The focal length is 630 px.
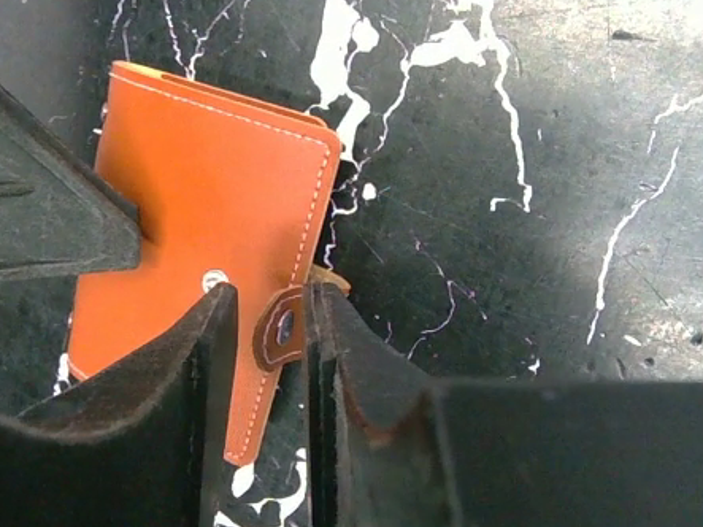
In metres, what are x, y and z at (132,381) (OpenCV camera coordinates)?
(-0.030, 0.016, 0.084)

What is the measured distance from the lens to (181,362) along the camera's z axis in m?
0.092

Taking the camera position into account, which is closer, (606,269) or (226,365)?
(226,365)

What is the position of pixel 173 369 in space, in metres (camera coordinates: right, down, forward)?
(-0.025, 0.015, 0.089)

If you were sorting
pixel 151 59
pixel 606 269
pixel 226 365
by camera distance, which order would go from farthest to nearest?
pixel 151 59 → pixel 606 269 → pixel 226 365

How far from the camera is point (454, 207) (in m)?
0.174

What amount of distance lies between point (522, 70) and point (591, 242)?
0.156ft

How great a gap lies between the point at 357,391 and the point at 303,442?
5.12 inches

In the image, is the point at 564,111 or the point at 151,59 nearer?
the point at 564,111

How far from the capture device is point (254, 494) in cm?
21.7

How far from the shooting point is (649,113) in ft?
0.507

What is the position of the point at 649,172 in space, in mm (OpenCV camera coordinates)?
(73, -23, 158)

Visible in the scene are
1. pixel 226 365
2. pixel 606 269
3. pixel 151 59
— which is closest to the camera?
pixel 226 365

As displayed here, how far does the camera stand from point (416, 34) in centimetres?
16.5

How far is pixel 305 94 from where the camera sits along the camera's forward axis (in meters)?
0.178

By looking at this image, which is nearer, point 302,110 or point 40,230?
point 40,230

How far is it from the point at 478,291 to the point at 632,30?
7.6 centimetres

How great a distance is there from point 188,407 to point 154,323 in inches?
4.25

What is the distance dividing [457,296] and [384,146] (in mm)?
47

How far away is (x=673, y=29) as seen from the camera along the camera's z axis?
14.9cm

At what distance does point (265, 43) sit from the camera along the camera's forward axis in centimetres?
17.7

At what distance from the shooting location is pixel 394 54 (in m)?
0.168
